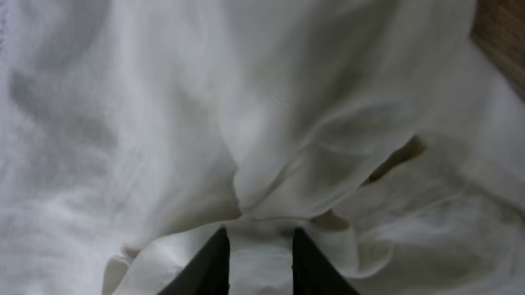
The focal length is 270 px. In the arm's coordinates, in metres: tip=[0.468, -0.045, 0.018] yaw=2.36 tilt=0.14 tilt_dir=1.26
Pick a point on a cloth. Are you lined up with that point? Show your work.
Cloth: pixel (201, 113)
Where the gripper would land: (260, 230)
Error right in the picture ≈ -0.018 m
Error up in the picture ≈ 0.042 m
Picture right, in the arm's axes = (cos(yaw), sin(yaw)) = (cos(2.36), sin(2.36)) = (-0.710, 0.704)
Picture up, in the arm's axes = (-sin(yaw), cos(yaw)) = (-0.704, -0.710)
Move = error right · picture right + error up · picture up = -0.018 · (-0.710, 0.704) + 0.042 · (-0.704, -0.710) = (-0.017, -0.042) m
New position = tip + move = (0.468, -0.045) + (-0.017, -0.042) = (0.451, -0.087) m
Length of the move = √((-0.017)² + (-0.042)²) = 0.045 m
Lined up (within 0.02 m)? 0.045 ≥ 0.02, so no
